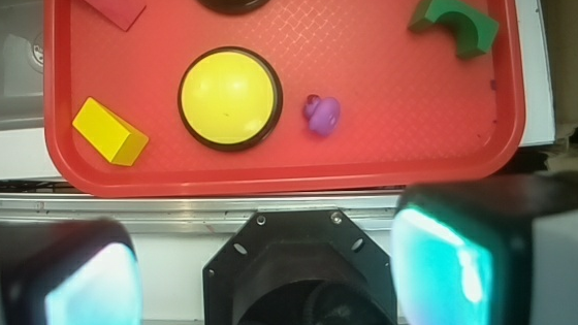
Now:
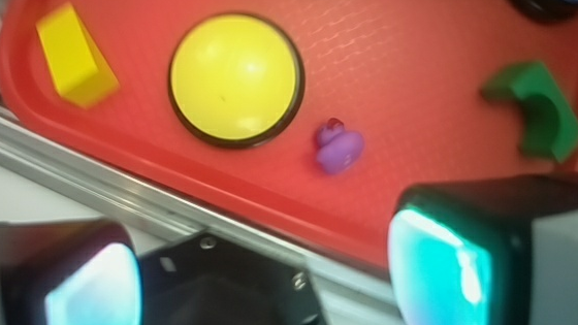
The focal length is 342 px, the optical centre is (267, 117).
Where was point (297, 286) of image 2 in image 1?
[337, 221]
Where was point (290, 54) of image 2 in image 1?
[259, 63]
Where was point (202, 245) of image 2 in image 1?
[258, 223]
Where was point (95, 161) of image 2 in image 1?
[156, 199]
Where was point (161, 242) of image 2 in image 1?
[229, 236]
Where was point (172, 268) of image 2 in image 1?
[244, 250]
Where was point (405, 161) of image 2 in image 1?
[376, 103]
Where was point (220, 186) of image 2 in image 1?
[252, 177]
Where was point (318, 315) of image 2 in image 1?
[363, 237]
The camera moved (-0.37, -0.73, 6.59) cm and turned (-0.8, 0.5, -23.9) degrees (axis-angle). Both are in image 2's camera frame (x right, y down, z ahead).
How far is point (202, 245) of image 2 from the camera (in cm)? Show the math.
Same point in image 1: (258, 223)
Lens distortion: small
Corrected for the turn = (258, 223) rotated by (0.8, -0.5, 23.9) degrees = (214, 205)
Parallax in y = 205 - 245 = -40 px
Pixels from centre = 205 - 117 = 88 px
Depth = (focal length · move down - pixels from centre · move ahead) / parallax = (342 · (-0.73) - 88 · 6.59) / (-40) = (-249.66 - 579.92) / (-40) = -829.58 / (-40) = 20.7 cm
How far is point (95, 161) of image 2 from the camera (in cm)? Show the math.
Same point in image 1: (156, 199)
Lens distortion: small
Corrected for the turn = (156, 199) rotated by (0.8, -0.5, 23.9) degrees = (130, 142)
Parallax in x = 130 - 95 = 35 px
Pixels from centre = 130 - 267 = -137 px
Depth = (focal length · move right - pixels from centre · move ahead) / parallax = (342 · (-0.37) - (-137) · 6.59) / 35 = (-126.54 - (-902.83)) / 35 = 776.29 / 35 = 22.2 cm
